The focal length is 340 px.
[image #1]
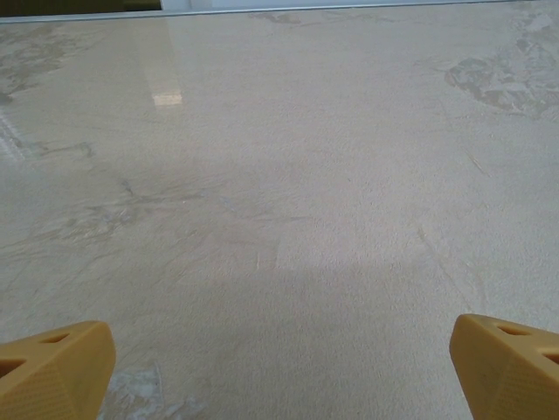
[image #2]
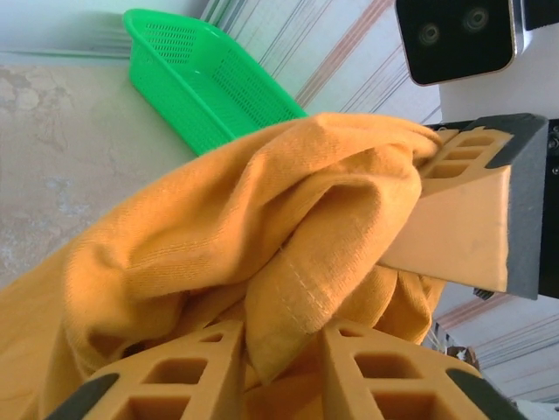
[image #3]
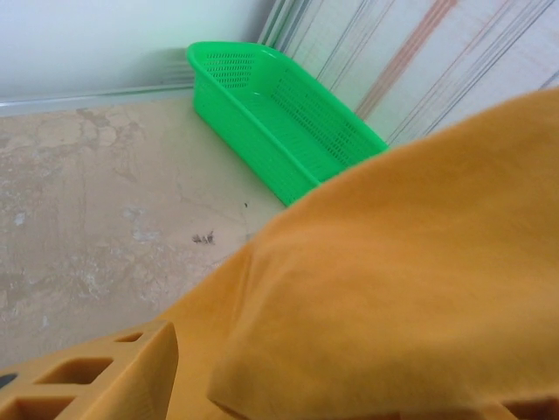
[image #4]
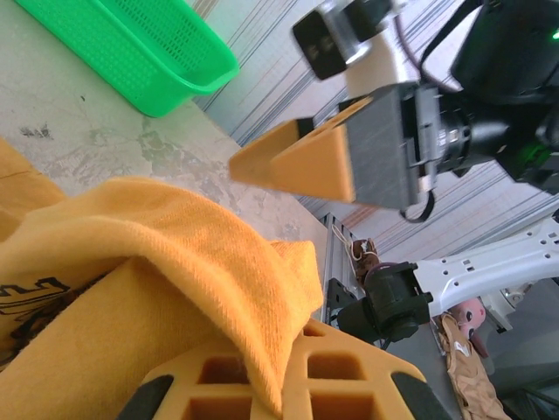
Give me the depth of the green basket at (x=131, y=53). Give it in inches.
approx. 17.1 inches
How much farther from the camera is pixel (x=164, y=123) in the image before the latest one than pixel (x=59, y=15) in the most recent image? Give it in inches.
4.6 inches
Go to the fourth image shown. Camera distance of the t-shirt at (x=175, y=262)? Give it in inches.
approx. 2.6 inches
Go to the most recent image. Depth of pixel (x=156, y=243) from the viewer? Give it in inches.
approx. 2.7 inches
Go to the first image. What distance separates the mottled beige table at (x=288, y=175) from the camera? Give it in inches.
approx. 8.5 inches
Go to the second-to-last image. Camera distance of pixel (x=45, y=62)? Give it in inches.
approx. 20.0 inches
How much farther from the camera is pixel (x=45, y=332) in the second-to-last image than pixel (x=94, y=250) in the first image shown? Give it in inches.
4.6 inches
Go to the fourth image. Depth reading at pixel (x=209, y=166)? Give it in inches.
approx. 21.7 inches
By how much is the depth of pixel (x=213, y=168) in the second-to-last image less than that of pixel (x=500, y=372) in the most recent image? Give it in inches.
93.7 inches
